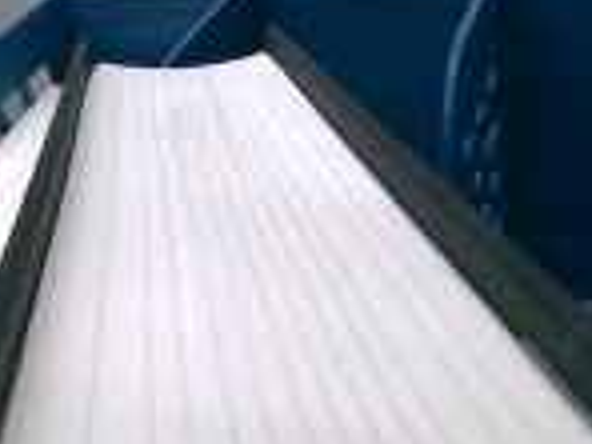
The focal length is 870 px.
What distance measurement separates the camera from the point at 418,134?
1.078 feet

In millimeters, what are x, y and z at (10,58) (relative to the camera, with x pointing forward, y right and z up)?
(314, -106, 61)

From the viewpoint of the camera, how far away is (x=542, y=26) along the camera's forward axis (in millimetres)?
293

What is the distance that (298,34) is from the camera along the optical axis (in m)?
0.319

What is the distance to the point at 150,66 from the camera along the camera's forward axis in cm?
34.6

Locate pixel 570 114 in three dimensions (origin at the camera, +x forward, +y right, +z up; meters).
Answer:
(0.308, 0.087, 0.034)

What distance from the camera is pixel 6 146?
30.0cm

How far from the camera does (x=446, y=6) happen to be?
30.0cm

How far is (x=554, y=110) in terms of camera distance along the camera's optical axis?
308 millimetres

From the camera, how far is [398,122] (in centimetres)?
32.8

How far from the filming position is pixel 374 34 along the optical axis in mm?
312
